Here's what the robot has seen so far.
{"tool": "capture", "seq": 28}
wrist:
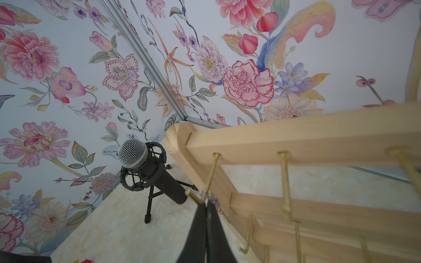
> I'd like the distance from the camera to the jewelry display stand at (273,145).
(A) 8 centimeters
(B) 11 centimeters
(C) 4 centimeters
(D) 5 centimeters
A
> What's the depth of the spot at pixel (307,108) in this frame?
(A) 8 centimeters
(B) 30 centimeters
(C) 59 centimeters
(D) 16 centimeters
B
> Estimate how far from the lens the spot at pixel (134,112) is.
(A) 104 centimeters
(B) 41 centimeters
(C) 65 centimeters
C
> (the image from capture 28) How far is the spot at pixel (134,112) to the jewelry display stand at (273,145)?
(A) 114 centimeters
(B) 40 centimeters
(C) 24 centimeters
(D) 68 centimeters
D
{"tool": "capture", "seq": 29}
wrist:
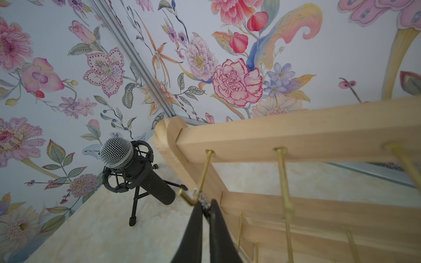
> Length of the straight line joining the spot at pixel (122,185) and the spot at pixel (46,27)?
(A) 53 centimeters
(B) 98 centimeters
A
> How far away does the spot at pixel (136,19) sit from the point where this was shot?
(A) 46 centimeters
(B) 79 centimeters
A
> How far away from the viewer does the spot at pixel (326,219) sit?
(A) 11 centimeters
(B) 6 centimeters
A
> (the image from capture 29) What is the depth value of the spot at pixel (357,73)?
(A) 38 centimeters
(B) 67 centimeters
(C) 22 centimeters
C
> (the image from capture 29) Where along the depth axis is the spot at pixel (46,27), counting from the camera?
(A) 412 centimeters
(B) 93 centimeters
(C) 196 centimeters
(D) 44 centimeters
D
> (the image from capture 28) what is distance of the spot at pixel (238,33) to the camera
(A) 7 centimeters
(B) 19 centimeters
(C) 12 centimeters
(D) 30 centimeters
D
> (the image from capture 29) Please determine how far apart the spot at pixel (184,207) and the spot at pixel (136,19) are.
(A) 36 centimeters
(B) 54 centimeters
B
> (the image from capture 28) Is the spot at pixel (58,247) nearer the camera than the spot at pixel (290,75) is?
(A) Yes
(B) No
B
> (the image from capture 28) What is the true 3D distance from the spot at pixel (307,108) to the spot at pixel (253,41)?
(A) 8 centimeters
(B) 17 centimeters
B
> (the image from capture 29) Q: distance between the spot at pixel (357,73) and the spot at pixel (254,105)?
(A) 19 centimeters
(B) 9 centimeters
A
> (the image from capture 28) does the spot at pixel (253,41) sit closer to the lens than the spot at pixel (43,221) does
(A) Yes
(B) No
A
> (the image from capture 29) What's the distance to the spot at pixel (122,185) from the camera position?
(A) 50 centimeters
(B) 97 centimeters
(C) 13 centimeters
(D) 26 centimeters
D
